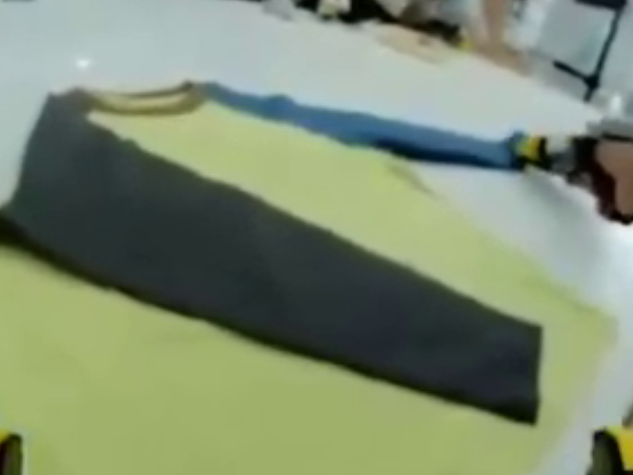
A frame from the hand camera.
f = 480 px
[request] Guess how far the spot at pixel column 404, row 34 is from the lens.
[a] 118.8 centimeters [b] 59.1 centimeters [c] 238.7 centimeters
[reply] a
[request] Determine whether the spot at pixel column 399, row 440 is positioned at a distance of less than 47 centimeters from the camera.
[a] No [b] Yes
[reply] b
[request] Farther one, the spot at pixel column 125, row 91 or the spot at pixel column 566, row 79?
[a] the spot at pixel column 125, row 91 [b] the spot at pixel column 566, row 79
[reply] b
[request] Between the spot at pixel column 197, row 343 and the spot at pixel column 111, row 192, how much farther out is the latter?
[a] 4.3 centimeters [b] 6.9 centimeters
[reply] b
